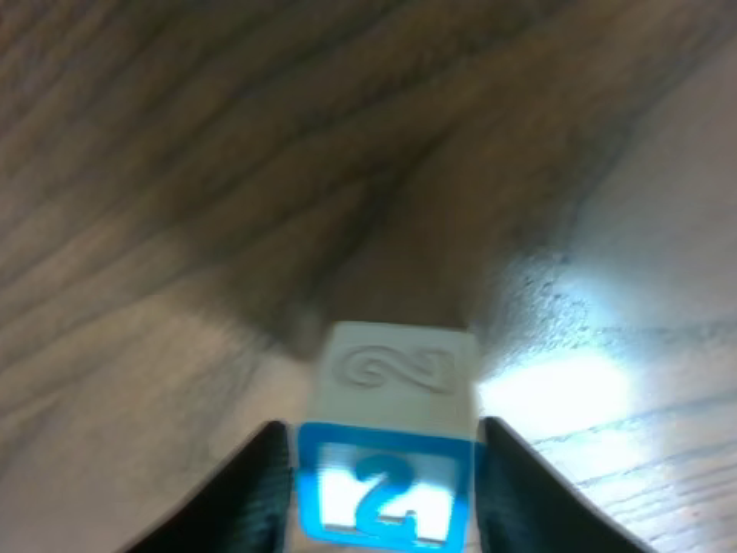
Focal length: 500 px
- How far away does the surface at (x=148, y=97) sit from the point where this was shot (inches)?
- Around 3.6 in.
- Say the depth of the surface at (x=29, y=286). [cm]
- Around 11.5 cm.
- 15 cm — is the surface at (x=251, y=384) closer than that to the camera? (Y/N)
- Y.
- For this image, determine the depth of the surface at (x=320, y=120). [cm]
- Around 8.8 cm.
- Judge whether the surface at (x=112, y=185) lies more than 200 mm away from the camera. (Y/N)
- N.
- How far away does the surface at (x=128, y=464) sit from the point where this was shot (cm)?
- Around 13.9 cm.
